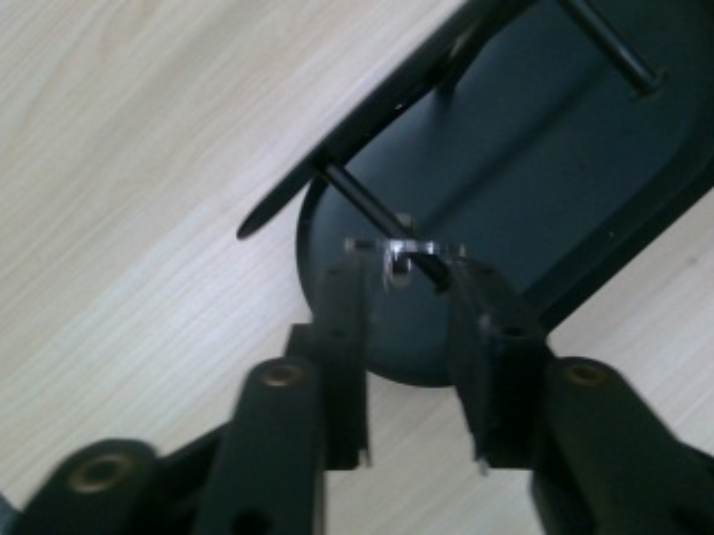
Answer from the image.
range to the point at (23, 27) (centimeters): 28.6
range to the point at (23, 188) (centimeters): 28.9
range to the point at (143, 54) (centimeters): 28.6
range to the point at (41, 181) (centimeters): 28.9
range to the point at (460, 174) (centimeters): 28.7
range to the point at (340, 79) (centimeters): 28.7
